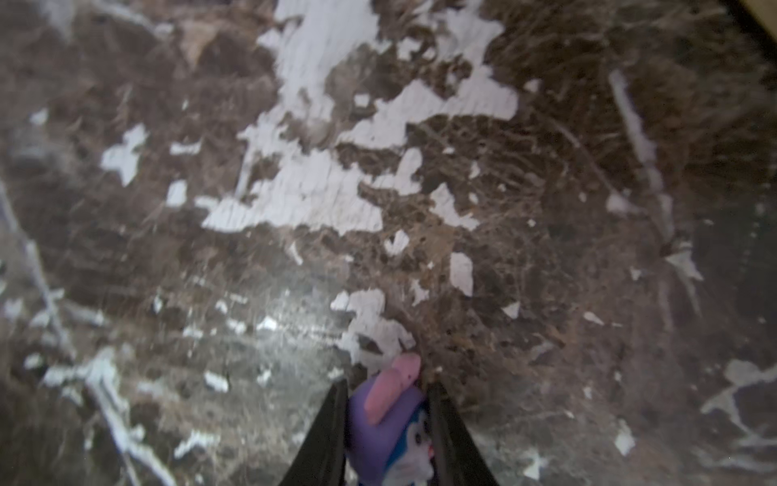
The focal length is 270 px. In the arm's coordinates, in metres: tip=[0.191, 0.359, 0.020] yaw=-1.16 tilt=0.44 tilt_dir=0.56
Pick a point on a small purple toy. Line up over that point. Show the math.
Small purple toy: at (389, 452)
Where the gripper would land: (387, 399)
Gap right in the picture ≈ 0.002 m
Gap up in the picture ≈ -0.006 m
Picture right, in the arm's axes = (cos(yaw), sin(yaw)) = (cos(-1.16), sin(-1.16)) = (0.399, -0.917)
Picture up, in the arm's axes = (-sin(yaw), cos(yaw)) = (0.917, 0.399)
Move = gap right × picture right + gap up × picture up = 0.002 × (0.399, -0.917) + (-0.006) × (0.917, 0.399) = (-0.005, -0.004) m
Goal = tip + move = (0.191, 0.359) + (-0.005, -0.004) = (0.186, 0.355) m
Distance to move = √((-0.005)² + (-0.004)²) = 0.006 m
Already lined up (within 0.02 m)? 0.006 < 0.02, so yes
